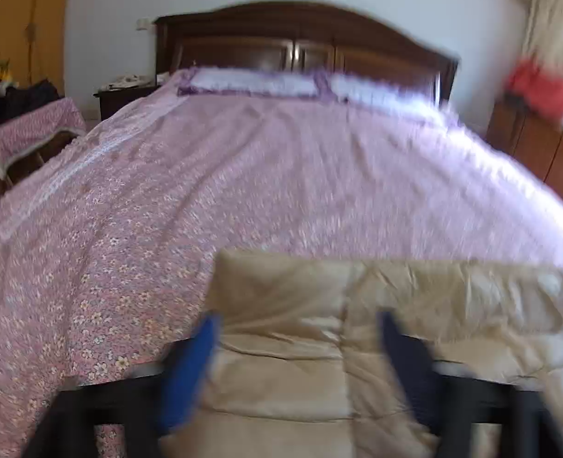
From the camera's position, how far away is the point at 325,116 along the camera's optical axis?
35.49 inches

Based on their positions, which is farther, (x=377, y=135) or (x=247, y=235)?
(x=377, y=135)

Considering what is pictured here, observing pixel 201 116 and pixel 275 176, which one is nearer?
pixel 275 176

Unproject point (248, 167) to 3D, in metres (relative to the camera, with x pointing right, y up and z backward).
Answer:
(-0.057, 0.105, -0.473)

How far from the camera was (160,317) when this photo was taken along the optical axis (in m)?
0.210

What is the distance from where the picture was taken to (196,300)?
0.752 ft

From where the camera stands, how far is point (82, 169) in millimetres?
438

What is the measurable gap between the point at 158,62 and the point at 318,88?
109.5 cm

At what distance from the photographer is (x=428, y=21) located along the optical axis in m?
1.358

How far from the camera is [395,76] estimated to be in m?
1.525

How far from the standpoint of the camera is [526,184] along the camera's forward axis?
0.692 m

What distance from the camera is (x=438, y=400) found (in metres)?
0.056

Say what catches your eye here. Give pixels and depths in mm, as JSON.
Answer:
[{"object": "bed", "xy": [256, 189], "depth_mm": 407}]

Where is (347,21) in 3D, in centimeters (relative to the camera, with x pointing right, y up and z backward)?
(38.8, 131.4, -139.0)

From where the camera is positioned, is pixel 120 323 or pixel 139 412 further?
pixel 120 323

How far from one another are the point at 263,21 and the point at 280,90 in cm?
66.5

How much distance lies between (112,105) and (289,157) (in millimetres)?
1450

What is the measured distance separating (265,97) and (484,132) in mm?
1873
